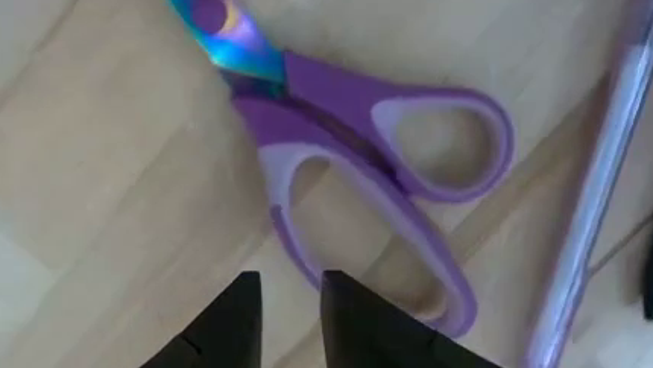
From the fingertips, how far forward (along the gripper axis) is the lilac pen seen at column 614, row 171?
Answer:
about 43mm
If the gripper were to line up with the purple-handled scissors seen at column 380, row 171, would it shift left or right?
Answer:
right
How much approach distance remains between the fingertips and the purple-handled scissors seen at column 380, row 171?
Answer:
about 46mm
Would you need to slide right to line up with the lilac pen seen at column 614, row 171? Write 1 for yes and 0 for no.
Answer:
1
